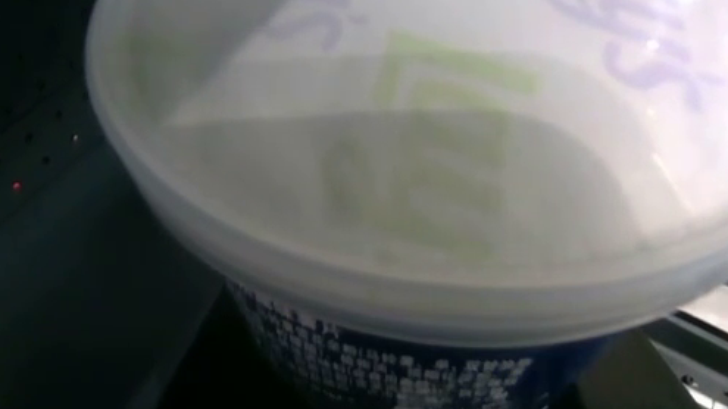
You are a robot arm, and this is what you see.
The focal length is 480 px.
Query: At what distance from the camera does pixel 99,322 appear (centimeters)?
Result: around 28.5 cm
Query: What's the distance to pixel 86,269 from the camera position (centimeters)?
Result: around 30.4 cm
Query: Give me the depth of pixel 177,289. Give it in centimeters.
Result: around 29.8 cm
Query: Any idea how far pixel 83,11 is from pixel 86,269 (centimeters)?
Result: around 17.2 cm
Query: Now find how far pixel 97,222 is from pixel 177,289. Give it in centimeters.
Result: around 7.9 cm
